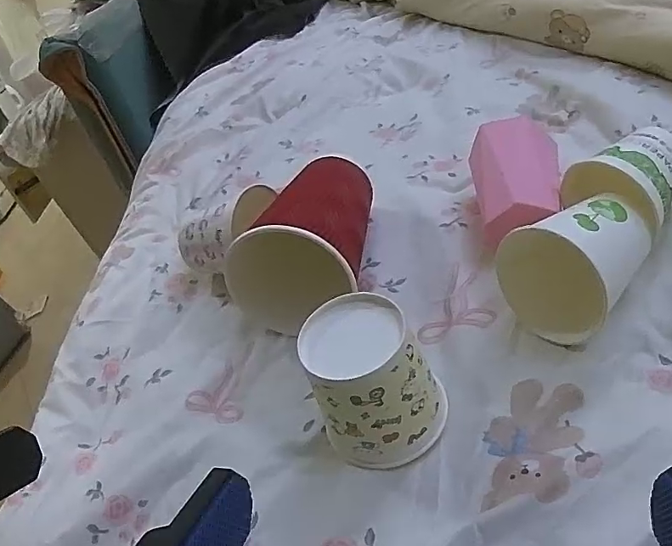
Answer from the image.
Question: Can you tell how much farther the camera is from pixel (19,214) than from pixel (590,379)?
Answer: roughly 2052 millimeters

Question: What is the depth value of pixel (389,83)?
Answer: roughly 587 millimeters

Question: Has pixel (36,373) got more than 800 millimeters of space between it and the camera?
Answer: yes

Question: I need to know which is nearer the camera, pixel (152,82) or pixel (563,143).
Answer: pixel (563,143)

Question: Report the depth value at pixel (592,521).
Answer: roughly 190 millimeters

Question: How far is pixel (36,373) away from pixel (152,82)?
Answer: roughly 1001 millimeters

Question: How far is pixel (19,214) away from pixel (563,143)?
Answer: roughly 2635 millimeters

